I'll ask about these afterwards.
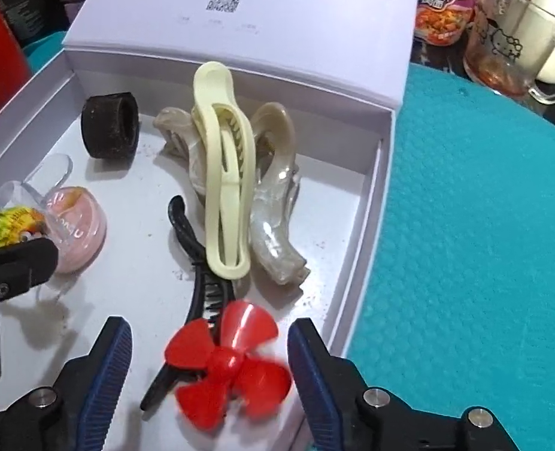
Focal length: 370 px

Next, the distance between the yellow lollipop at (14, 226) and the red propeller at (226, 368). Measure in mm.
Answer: Somewhere around 102 millimeters.
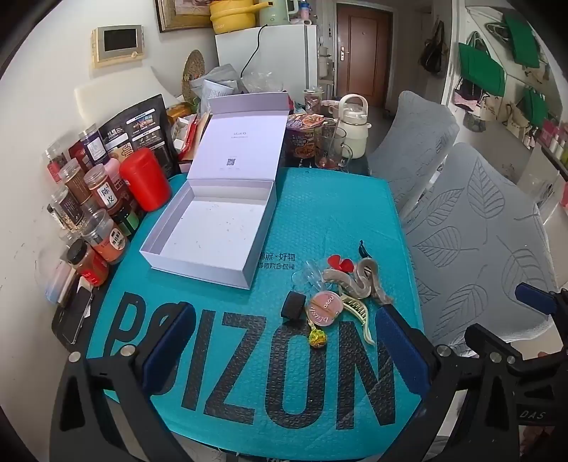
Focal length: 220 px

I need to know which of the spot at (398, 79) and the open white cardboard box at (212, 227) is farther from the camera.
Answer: The spot at (398, 79) is further away.
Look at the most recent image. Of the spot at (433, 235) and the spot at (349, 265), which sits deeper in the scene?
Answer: I think the spot at (433, 235).
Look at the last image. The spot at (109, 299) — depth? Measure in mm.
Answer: Depth: 350 millimeters.
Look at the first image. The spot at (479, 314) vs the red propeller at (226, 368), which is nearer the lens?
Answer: The red propeller at (226, 368), it seems.
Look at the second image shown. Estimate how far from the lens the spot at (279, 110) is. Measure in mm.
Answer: It's about 501 millimeters away.
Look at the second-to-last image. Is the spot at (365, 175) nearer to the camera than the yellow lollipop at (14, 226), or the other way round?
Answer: The yellow lollipop at (14, 226) is nearer.
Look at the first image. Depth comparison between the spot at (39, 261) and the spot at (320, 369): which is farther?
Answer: The spot at (39, 261), by depth.
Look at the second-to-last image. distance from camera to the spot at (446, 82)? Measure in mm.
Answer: 257 millimeters from the camera.
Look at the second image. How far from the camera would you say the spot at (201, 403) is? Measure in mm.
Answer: Roughly 237 millimeters from the viewpoint.
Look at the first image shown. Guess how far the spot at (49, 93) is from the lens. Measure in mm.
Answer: About 206 millimeters.
